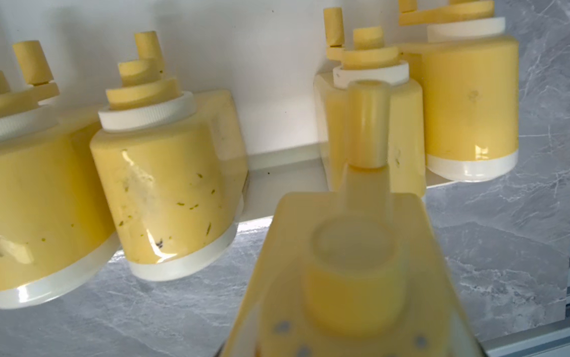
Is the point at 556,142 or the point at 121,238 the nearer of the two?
the point at 121,238

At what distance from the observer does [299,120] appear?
0.729ft

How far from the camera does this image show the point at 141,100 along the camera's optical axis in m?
0.144

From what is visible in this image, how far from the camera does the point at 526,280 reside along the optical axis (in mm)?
273

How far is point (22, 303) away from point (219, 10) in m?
0.153

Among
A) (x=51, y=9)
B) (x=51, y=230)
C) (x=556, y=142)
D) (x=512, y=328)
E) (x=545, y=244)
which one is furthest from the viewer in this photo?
(x=512, y=328)

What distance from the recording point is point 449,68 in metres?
0.135

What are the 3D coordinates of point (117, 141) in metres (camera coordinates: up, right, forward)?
(0.014, -0.061, 0.141)

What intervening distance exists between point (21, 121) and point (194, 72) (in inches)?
3.39

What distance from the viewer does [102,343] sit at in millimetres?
281

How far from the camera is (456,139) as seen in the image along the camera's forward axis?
0.144 meters

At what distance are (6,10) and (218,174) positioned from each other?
150mm

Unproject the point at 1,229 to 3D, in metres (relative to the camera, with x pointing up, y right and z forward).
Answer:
(-0.015, -0.100, 0.150)

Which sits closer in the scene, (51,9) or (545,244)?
(51,9)

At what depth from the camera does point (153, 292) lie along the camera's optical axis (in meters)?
0.268

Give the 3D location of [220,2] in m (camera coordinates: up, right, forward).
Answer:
(0.096, -0.037, 0.198)

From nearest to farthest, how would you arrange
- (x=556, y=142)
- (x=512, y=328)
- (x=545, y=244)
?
(x=556, y=142)
(x=545, y=244)
(x=512, y=328)

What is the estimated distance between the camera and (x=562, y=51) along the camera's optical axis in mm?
206

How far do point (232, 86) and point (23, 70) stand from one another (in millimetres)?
98

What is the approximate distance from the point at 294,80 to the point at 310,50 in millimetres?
20

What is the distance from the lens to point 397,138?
14.0 centimetres

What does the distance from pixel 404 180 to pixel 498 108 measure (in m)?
0.052

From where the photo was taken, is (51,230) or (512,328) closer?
(51,230)
